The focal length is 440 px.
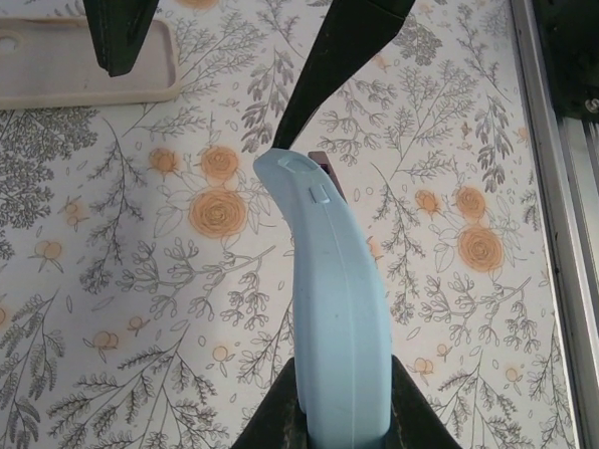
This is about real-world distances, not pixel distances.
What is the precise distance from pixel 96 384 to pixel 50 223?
107 millimetres

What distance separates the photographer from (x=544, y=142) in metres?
0.388

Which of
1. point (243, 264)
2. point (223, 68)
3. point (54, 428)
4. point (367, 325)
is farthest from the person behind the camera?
point (223, 68)

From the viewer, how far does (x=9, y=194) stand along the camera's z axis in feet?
0.969

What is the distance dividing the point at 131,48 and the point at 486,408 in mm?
299

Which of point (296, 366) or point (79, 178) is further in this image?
point (79, 178)

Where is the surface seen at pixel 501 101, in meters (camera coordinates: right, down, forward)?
(0.194, -0.118, 0.401)

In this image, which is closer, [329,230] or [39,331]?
[329,230]

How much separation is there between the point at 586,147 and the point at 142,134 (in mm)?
395

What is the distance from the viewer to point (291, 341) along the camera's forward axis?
28.5cm

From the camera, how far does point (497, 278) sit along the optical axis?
0.327 metres

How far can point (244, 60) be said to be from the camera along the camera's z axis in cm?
37.0

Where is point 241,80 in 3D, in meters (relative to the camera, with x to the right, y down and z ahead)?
(-0.046, -0.118, 0.360)

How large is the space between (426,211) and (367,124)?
0.294 feet

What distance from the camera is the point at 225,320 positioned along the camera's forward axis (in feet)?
0.932

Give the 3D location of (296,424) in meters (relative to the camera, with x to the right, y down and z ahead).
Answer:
(0.000, 0.031, 0.067)

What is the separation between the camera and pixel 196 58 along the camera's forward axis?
0.362 meters

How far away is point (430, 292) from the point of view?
0.313 metres

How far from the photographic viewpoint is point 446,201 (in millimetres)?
347

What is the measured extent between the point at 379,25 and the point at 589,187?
340mm

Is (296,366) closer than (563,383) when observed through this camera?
Yes

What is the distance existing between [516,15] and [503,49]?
0.061m

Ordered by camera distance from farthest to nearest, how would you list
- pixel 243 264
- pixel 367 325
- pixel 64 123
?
pixel 64 123 → pixel 243 264 → pixel 367 325
